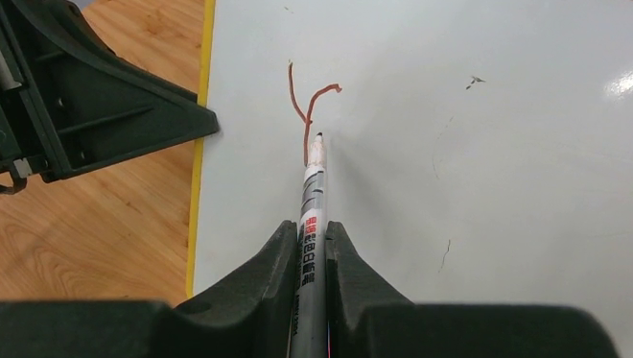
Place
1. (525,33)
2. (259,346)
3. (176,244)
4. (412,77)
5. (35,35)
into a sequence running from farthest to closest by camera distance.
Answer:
(176,244)
(35,35)
(412,77)
(525,33)
(259,346)

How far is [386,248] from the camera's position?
0.744 ft

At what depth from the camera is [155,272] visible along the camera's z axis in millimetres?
370

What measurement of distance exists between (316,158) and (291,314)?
0.083 meters

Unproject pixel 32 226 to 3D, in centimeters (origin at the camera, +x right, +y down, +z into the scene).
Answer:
(-27.2, 4.6, 40.1)

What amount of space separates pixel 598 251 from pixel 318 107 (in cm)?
14.8

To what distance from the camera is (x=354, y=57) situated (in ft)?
0.629

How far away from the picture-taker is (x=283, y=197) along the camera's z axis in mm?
237

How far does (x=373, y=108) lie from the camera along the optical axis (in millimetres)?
198

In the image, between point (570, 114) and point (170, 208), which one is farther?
point (170, 208)

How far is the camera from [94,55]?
21.9cm

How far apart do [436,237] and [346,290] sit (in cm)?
13.9

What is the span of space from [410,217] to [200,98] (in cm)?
13.3

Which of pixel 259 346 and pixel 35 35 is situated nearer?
pixel 259 346

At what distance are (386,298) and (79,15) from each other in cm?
26.1

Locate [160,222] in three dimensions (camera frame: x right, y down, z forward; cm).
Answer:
(-14.6, 4.0, 39.1)

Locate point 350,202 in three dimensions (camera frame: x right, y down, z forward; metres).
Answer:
(0.019, 0.013, 0.224)

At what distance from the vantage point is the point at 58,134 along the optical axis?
0.212 metres

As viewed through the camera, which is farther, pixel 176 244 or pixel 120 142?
pixel 176 244

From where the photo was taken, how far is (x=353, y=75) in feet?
0.641

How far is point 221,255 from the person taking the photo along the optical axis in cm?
26.9

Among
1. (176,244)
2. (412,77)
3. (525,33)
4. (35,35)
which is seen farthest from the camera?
(176,244)

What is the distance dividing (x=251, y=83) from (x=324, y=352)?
156 mm
